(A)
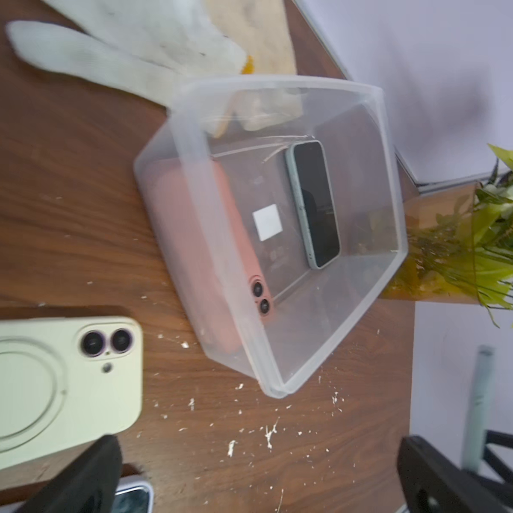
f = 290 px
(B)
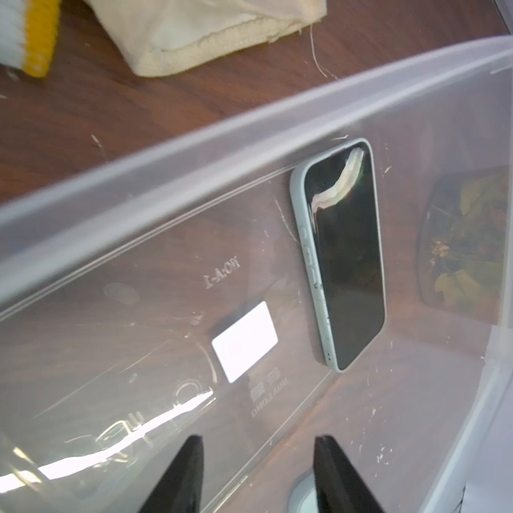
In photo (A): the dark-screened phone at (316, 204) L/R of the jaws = right
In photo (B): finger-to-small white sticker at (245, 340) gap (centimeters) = 8.2
